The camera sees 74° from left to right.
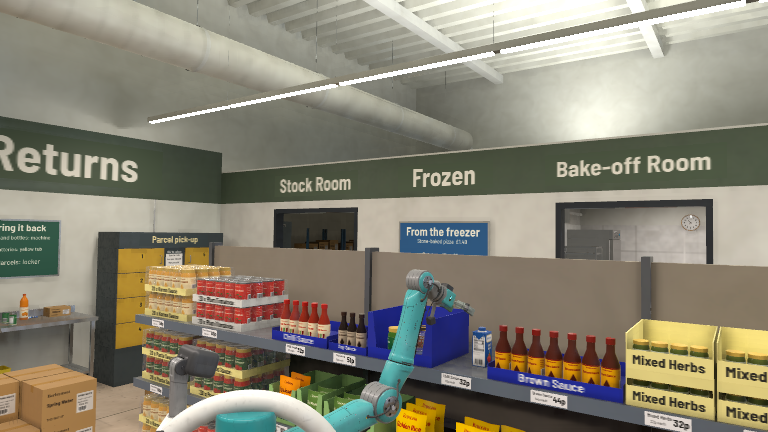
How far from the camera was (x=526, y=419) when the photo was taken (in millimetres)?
2091

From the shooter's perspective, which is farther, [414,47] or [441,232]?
[414,47]

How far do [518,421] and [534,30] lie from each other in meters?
8.41

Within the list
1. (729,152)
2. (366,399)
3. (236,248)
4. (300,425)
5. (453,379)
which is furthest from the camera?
(729,152)

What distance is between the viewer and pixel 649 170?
4555 mm

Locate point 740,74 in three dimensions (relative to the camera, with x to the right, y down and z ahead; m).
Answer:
(6.278, -2.492, 9.004)

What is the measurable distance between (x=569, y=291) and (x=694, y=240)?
879.9 centimetres

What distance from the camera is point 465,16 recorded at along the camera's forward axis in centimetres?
850.9

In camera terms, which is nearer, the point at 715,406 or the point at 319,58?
the point at 715,406

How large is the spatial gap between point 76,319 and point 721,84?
34.994 ft

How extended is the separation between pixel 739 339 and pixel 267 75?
245.42 inches

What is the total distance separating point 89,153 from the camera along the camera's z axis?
635.3cm

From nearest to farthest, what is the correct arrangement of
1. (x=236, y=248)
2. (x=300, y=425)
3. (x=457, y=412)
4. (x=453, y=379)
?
(x=300, y=425)
(x=453, y=379)
(x=457, y=412)
(x=236, y=248)

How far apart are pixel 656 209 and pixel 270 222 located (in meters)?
7.18

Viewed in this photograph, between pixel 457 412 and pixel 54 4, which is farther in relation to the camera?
pixel 54 4

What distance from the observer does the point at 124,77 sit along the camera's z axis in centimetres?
673.0

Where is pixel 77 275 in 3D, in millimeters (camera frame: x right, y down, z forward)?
(-3735, 725, 6231)

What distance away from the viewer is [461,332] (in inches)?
78.47

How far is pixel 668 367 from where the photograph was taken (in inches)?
54.51

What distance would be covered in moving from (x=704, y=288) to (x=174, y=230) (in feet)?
22.63

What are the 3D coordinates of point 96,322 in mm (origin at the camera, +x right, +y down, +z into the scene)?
(-3576, 1325, 6361)

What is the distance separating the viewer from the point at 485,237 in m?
5.41

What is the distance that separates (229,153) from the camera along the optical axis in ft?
26.60
